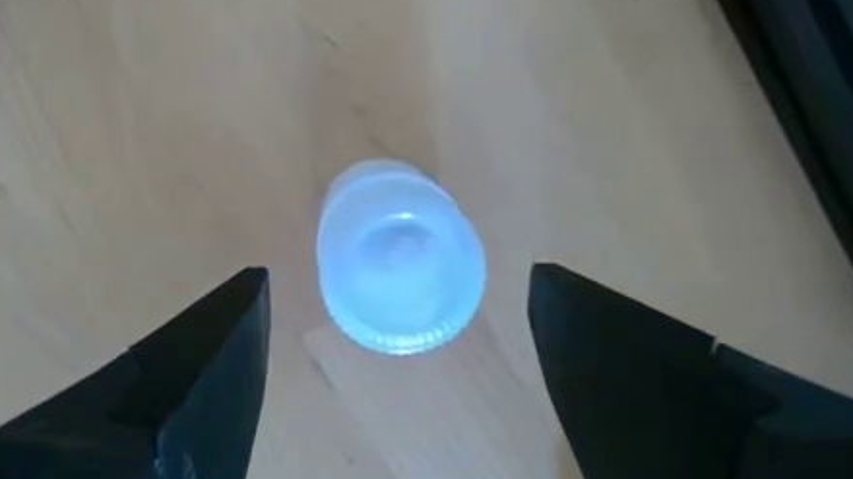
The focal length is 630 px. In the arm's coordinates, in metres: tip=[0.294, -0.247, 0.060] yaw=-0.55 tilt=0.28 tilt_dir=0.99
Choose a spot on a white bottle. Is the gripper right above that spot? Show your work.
White bottle: pixel (408, 311)
Going straight down, the gripper lands at: (403, 285)
Error right in the image ≈ 0.000 m
Error up in the image ≈ -0.004 m
Image right, in the arm's axes = (cos(yaw), sin(yaw)) = (cos(-0.55), sin(-0.55)) = (0.853, -0.523)
Image up, in the arm's axes = (-sin(yaw), cos(yaw)) = (0.523, 0.853)
Move = error right × image right + error up × image up = 0.000 × (0.853, -0.523) + (-0.004) × (0.523, 0.853) = (-0.002, -0.003) m
Target = tip + move = (0.294, -0.247) + (-0.002, -0.003) = (0.292, -0.250) m
Distance to move = √((-0.002)² + (-0.003)²) = 0.004 m
Lined up (within 0.02 m)? 0.004 < 0.02, so yes
